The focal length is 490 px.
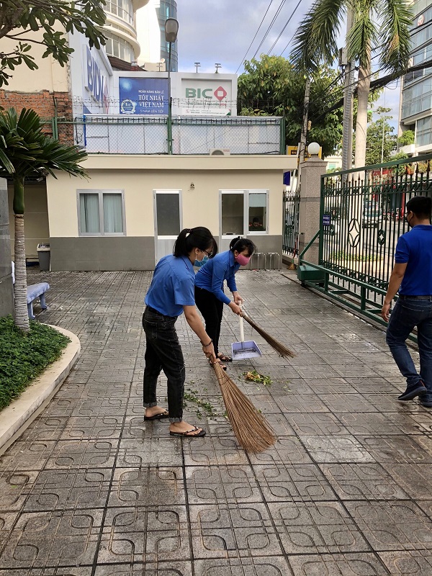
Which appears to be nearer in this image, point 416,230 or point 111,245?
point 416,230

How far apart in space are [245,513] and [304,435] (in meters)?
1.17

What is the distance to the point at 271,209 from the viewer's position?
14297 mm

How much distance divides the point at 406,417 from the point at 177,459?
82.6 inches

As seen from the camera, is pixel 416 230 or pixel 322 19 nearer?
pixel 416 230

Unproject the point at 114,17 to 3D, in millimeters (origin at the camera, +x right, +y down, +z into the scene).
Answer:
(-6465, -17278, 31359)

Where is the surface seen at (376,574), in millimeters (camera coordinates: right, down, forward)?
(811, 1442, 2473)

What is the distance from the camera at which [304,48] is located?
15484 mm

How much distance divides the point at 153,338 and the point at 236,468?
115 cm

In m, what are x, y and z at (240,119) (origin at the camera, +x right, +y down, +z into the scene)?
(0.69, -4.72, 13.70)

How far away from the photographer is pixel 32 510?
2.96 m

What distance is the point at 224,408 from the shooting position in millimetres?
4531

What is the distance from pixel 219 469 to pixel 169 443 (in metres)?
0.56

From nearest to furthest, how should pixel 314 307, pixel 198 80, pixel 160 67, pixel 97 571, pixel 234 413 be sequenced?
pixel 97 571
pixel 234 413
pixel 314 307
pixel 198 80
pixel 160 67

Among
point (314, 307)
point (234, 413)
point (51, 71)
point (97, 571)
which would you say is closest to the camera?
point (97, 571)

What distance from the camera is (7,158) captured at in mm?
4777

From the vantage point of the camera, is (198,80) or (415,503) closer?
(415,503)

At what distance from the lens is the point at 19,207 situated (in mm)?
5574

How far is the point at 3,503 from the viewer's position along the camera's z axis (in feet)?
9.94

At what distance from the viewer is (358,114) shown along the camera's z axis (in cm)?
1516

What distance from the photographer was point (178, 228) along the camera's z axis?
14195mm

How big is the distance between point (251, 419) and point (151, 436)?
0.82 metres

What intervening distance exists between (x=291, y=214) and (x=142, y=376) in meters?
9.82
